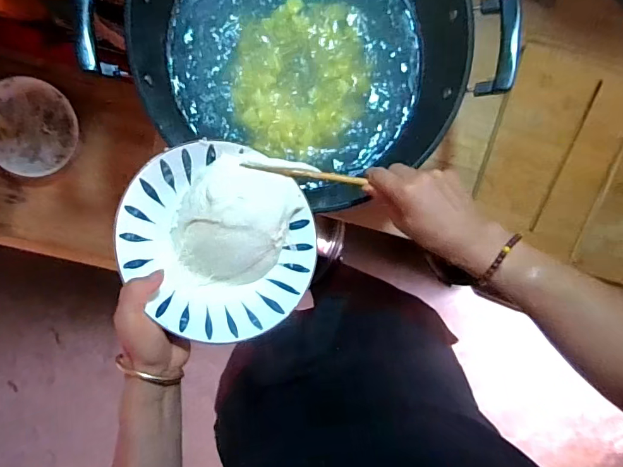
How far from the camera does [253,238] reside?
1.364ft

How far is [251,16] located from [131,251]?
1.136ft

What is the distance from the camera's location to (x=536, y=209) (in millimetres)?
729

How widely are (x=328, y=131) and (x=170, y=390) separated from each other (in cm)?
36.8

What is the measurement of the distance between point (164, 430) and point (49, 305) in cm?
130.4

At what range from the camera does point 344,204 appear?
18.60 inches

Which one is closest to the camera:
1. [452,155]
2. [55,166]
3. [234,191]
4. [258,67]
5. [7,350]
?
[234,191]

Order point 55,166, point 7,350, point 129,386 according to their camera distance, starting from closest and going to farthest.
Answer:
point 129,386
point 55,166
point 7,350

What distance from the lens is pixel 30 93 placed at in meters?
0.802

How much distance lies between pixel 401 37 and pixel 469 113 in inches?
8.97

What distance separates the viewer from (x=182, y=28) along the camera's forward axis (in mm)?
526

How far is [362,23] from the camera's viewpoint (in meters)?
0.556

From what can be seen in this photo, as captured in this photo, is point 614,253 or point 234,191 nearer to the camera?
point 234,191

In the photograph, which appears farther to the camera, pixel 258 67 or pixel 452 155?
pixel 452 155

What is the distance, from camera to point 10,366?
1416 millimetres

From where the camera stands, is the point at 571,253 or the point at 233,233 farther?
the point at 571,253

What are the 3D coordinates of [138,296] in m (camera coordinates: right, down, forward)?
(-0.149, 0.054, 0.351)

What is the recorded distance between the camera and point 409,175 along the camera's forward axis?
0.414m

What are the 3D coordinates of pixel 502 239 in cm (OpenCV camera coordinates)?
(17.5, 0.6, 39.0)

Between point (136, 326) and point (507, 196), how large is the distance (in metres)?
0.621

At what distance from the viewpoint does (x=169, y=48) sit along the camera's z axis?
20.57 inches

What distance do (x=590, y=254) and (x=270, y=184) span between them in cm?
62.2

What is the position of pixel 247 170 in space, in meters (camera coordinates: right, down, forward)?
(-0.064, -0.061, 0.419)
